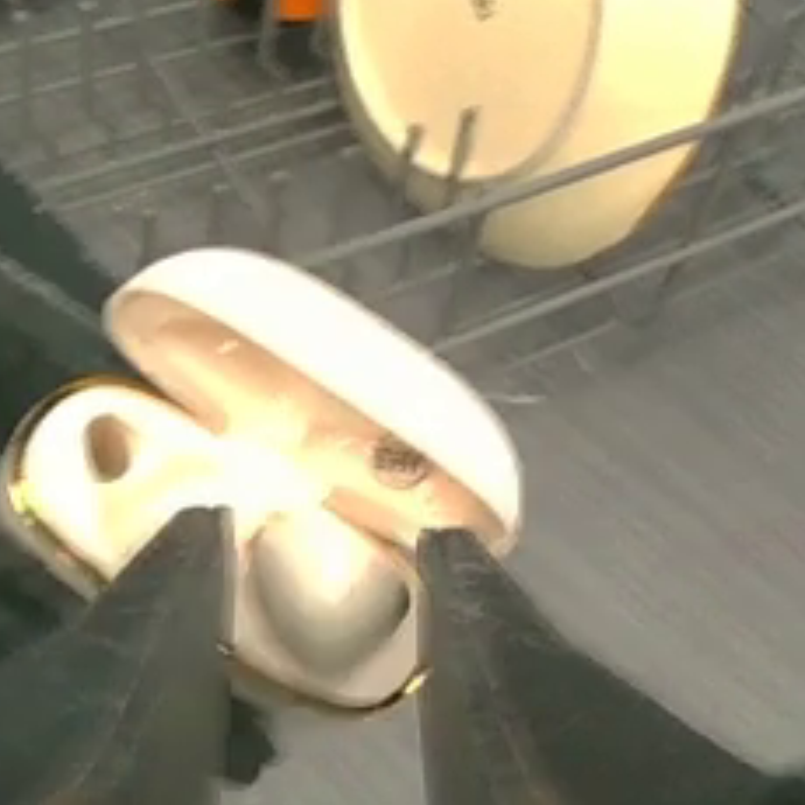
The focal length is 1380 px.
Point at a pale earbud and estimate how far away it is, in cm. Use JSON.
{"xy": [330, 593], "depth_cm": 15.2}
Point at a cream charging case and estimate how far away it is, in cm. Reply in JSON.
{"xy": [292, 414], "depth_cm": 15.8}
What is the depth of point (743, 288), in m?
0.62
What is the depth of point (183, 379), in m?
0.16
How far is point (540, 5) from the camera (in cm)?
46.5
